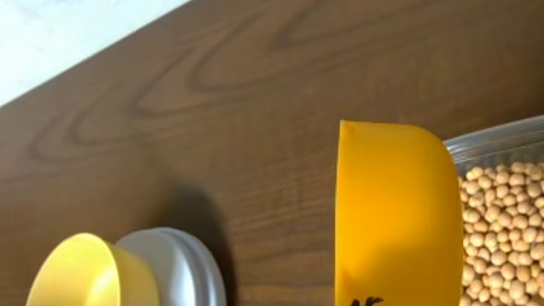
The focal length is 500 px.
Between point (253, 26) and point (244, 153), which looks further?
point (253, 26)

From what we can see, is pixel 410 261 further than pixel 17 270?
No

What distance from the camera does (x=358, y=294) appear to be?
10.6 centimetres

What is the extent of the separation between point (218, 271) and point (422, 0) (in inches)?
10.36

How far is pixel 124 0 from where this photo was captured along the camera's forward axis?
56.3cm

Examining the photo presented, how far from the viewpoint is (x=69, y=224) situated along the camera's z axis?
1.845 ft

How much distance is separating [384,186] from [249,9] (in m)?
0.410

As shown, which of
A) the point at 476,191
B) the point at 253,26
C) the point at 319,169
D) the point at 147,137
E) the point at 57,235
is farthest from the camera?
the point at 57,235

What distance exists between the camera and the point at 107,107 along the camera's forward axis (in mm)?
591

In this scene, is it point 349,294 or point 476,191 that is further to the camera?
point 476,191

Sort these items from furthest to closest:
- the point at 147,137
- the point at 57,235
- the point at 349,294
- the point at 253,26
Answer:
the point at 57,235 → the point at 147,137 → the point at 253,26 → the point at 349,294

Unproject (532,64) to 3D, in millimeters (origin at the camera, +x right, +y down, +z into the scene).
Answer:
(166, -57, 302)

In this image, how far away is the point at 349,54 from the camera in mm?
399

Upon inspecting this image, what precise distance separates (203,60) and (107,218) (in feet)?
0.620

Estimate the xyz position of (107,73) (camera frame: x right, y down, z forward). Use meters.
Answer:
(-0.192, -0.093, 0.616)

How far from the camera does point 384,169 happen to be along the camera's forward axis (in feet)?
0.388

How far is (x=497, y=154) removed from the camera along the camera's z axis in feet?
0.777

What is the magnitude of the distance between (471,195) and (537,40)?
0.432ft

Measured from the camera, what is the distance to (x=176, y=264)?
38.3cm

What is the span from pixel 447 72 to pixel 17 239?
1.760ft

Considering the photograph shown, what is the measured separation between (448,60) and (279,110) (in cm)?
14.8

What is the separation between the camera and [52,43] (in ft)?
2.066

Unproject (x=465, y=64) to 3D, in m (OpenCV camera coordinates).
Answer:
(0.134, -0.061, 0.332)
